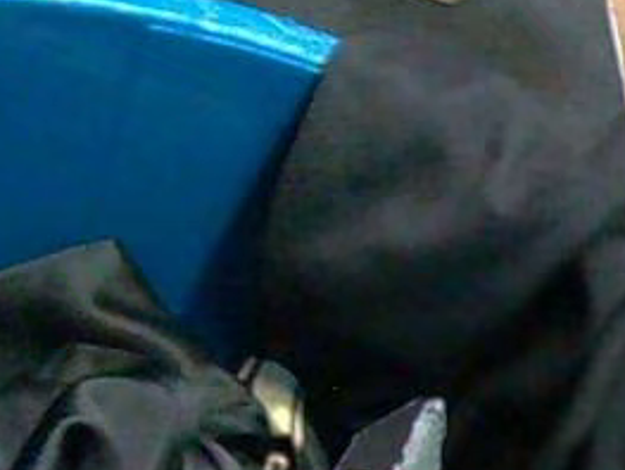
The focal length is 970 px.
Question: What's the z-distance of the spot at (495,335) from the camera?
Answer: ~24 centimetres.

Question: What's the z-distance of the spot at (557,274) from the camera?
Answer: ~23 centimetres.

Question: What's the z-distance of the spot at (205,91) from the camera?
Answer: ~25 centimetres.

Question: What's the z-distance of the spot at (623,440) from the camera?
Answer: ~21 centimetres.

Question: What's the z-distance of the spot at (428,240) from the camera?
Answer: ~23 centimetres.

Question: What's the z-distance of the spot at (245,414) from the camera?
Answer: ~25 centimetres.

